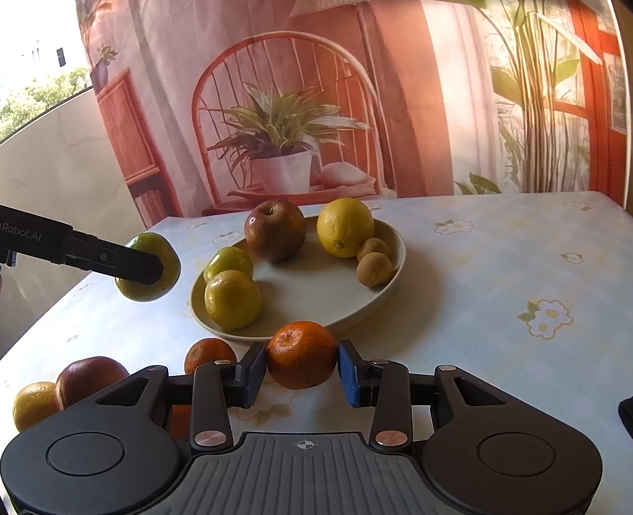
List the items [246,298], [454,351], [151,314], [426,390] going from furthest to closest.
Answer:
[151,314] > [246,298] > [454,351] > [426,390]

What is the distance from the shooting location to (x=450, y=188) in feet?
1.693

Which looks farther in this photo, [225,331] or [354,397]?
[225,331]

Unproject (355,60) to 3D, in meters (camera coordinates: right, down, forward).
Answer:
(0.068, -0.330, 0.435)

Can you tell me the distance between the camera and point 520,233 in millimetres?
272

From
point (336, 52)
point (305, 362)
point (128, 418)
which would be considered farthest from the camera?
point (336, 52)

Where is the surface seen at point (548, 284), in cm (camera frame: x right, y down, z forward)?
(19.0, 1.8, 19.8)

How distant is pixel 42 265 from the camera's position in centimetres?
76.6

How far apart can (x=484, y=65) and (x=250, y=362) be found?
53.5 centimetres

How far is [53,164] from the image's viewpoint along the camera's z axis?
72.4 centimetres

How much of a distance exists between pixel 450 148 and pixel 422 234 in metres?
0.261

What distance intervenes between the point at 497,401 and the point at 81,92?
4.081ft

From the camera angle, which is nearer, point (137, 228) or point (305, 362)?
point (305, 362)

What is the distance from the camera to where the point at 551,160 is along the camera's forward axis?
0.402 meters

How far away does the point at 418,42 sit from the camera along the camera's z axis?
38.7 cm

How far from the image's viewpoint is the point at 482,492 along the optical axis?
3.5cm

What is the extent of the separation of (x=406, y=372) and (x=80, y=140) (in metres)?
1.156

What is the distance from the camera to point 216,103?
55.5 centimetres

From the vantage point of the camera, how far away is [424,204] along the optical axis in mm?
386

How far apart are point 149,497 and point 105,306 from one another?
0.404 metres

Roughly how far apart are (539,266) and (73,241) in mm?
332

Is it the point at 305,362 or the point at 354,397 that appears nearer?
the point at 354,397

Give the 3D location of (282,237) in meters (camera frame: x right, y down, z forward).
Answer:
(-0.033, -0.019, 0.295)
